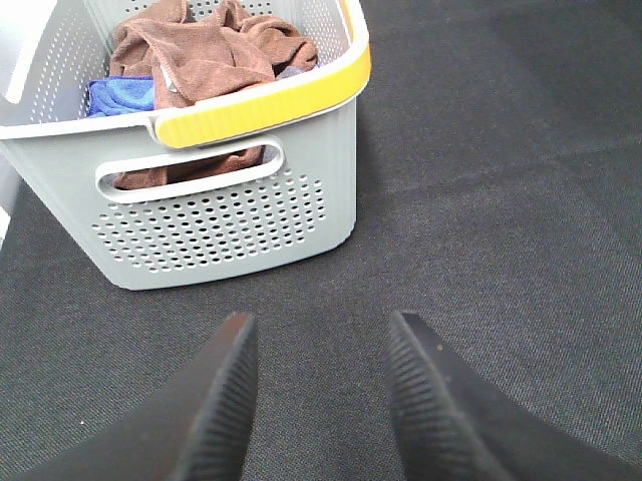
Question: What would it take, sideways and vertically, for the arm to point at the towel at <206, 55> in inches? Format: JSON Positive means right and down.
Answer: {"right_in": -4.3, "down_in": -1.9}

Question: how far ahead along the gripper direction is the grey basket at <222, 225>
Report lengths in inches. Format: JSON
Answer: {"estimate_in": 9.6}

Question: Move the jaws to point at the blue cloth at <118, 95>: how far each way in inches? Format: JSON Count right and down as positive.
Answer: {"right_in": -7.5, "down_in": -0.4}

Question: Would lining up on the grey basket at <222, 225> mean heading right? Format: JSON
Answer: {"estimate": false}

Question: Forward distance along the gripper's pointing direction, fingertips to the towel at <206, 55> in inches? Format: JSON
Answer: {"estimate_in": 17.0}

